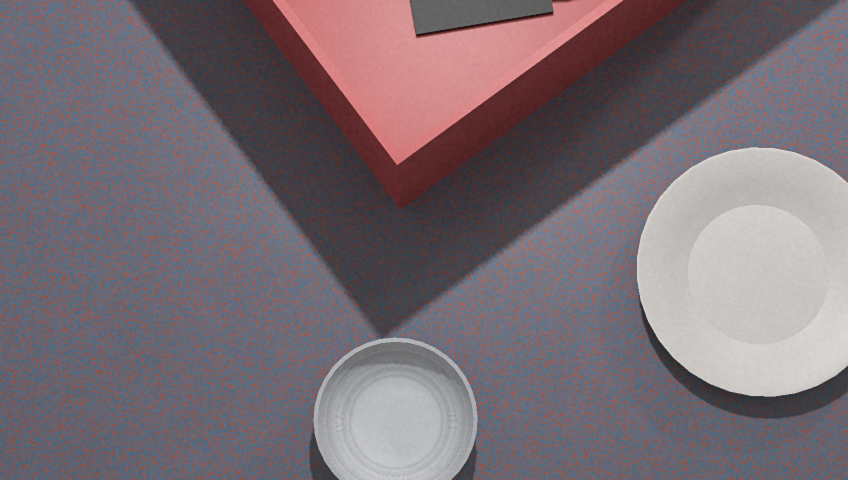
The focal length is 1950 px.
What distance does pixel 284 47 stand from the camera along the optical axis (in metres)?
1.423

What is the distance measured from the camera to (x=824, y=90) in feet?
4.770

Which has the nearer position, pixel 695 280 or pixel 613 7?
pixel 613 7

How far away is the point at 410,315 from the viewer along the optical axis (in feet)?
4.685

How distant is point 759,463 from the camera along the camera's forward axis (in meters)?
1.411

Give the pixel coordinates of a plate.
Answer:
(750, 271)

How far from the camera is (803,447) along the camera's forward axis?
1.412m

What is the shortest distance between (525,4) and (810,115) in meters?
0.228

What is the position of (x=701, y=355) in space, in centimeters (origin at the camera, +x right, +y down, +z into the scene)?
(20.1, 8.4, 140.7)

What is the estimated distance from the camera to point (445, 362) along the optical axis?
1.392 meters

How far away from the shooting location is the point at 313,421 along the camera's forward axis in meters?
1.416

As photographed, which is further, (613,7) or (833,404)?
(833,404)

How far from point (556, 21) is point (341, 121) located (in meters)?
0.185

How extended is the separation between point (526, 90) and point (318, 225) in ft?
0.648

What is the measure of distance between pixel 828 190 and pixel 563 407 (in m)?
0.251

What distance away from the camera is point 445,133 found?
128.8cm

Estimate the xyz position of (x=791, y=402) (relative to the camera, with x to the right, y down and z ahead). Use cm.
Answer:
(26.8, 11.8, 141.7)
